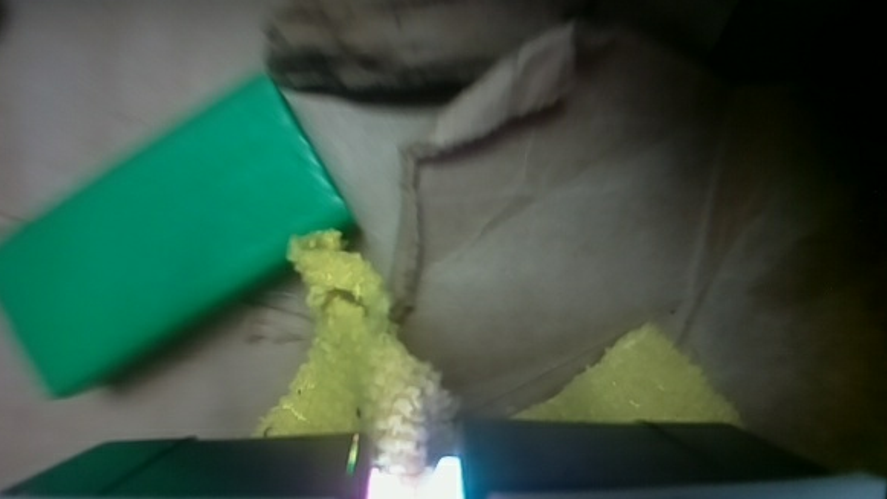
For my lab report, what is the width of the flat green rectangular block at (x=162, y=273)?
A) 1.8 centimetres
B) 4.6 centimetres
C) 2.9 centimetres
C)
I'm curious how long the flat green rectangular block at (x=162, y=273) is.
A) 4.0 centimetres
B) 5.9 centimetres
B)
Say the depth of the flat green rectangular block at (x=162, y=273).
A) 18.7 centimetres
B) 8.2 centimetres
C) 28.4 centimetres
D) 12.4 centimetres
B)
